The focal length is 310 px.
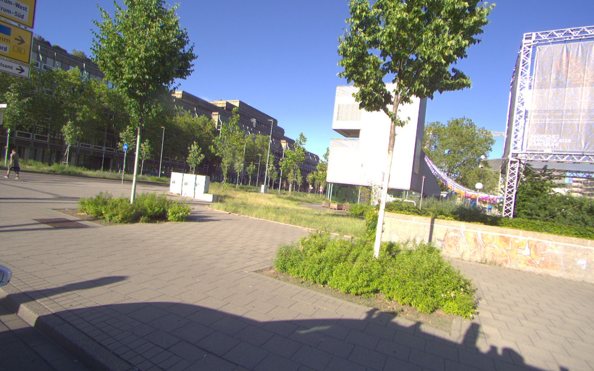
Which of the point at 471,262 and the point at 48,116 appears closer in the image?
the point at 471,262

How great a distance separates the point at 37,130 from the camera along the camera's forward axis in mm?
55404

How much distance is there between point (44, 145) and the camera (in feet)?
183

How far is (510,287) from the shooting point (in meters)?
5.62

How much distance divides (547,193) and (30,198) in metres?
20.3

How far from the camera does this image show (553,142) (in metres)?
12.3

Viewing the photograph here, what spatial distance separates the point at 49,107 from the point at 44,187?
141 feet

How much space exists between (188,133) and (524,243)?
76744mm

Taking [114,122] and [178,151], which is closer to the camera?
[114,122]

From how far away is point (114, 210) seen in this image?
7.72m

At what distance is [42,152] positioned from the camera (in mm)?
58858

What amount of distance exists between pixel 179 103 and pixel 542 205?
14408 mm

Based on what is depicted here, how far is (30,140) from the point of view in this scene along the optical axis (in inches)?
2119

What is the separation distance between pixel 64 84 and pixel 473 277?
62.3 m

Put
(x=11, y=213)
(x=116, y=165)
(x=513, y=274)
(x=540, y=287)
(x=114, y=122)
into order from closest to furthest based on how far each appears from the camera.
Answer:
(x=540, y=287)
(x=513, y=274)
(x=11, y=213)
(x=114, y=122)
(x=116, y=165)

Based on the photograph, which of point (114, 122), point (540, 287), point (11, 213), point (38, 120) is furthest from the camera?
point (114, 122)

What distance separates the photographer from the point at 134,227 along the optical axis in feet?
23.6

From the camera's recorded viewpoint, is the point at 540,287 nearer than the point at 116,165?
Yes

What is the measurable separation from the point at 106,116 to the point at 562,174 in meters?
64.5

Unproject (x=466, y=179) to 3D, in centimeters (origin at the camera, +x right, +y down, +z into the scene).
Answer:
(3633, -295, 6585)

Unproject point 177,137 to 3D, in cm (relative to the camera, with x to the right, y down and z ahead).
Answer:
(-2882, -1302, 7272)

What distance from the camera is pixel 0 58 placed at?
9.06m

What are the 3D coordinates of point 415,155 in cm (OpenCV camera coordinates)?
(1217, -383, 3184)
